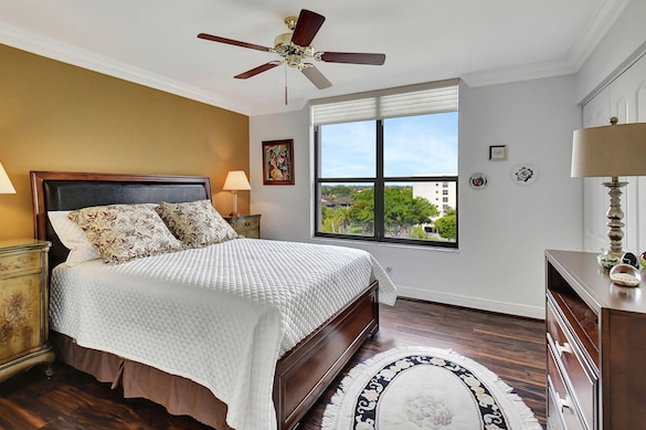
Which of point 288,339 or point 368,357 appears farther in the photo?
point 368,357

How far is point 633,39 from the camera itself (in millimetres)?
1859

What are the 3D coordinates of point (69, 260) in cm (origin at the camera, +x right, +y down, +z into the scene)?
(-181, 32, 239)

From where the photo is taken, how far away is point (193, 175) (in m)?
4.01

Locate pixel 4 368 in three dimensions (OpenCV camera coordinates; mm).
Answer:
(-2001, 967, 2112)

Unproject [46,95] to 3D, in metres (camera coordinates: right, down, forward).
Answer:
(-2.25, -0.97, 2.74)

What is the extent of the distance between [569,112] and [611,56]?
926 mm

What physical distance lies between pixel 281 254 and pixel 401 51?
6.70 feet

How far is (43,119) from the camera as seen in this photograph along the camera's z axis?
2729 mm

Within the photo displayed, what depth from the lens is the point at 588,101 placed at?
9.17 feet

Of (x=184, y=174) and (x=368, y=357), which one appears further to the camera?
(x=184, y=174)

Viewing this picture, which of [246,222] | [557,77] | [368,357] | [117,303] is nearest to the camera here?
[117,303]

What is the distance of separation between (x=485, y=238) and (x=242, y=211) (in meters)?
3.17

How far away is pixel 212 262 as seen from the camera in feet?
7.66

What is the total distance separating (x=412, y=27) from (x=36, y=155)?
311cm

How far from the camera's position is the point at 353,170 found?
13.9 feet

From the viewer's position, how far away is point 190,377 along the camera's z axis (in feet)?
5.48

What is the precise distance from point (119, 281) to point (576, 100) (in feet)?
12.9

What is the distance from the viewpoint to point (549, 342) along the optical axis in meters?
1.64

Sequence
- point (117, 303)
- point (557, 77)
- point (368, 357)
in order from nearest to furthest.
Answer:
point (117, 303) → point (368, 357) → point (557, 77)

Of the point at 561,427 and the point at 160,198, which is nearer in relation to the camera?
the point at 561,427

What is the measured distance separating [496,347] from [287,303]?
1.97 meters

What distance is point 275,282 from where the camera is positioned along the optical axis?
1.85m
